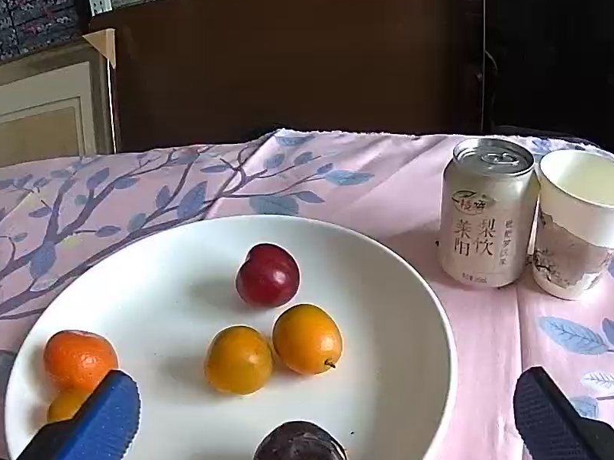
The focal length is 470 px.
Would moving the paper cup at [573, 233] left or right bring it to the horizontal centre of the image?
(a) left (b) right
(a)
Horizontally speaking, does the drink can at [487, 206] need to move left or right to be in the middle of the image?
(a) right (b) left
(b)
